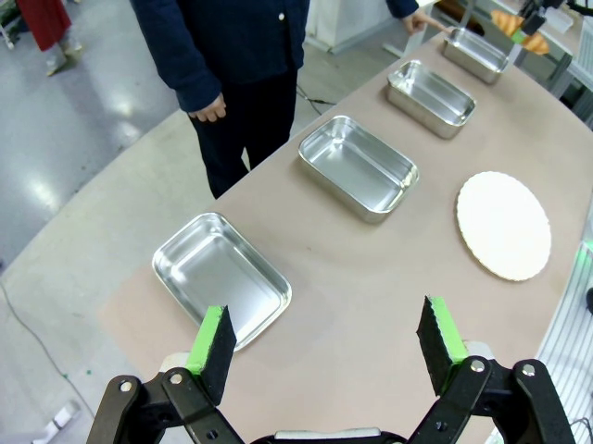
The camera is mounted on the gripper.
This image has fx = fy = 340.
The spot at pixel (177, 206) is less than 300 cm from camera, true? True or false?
True
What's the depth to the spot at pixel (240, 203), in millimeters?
I'd estimate 549 mm.
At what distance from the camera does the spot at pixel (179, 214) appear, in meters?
1.521 m from the camera.
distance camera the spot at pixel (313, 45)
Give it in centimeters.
The camera is 209.8 cm from the spot at pixel (313, 45).
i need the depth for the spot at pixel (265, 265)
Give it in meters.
0.457 m from the camera.
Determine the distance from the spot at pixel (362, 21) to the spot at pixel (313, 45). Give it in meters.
I'd say 0.393 m.
